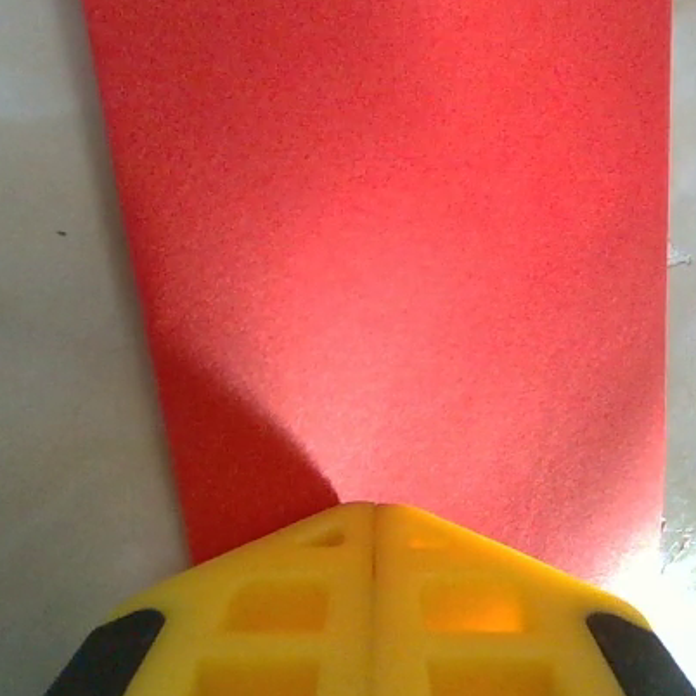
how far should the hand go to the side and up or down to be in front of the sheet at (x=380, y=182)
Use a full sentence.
Aiming the tool tip at the sheet at (x=380, y=182) without moving forward requires 0.1cm right and 4.7cm up.
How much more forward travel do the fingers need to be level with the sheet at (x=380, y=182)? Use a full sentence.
Measured along the approach axis, the fingertips are short of the sheet at (x=380, y=182) by 1.4cm.
